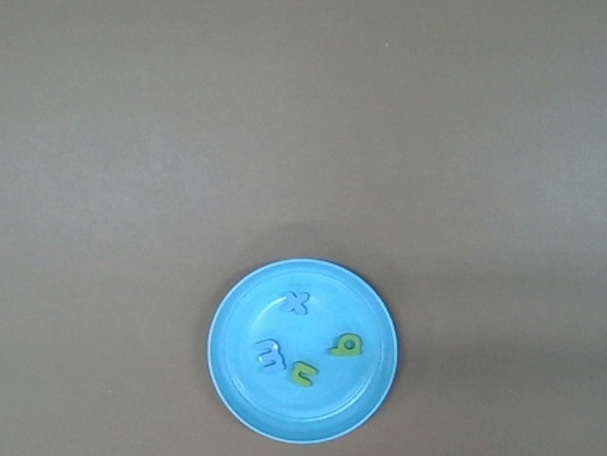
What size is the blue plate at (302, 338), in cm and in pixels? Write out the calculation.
Real size ≈ 19.9 cm
Edge pixels: (209, 350), (397, 350)
Size in pixels = 397 − 209 = 188 px
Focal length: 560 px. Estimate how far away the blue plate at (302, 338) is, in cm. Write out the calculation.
Depth = focal length × real size / size in pixels = 560 × 19.9 / 188 = 59.3 cm
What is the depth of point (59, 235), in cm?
60.9
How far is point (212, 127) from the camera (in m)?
0.584
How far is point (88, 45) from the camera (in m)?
0.578
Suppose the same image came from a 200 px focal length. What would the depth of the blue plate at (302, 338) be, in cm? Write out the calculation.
Depth = focal length × real size / size in pixels = 200 × 19.9 / 188 = 21.2 cm
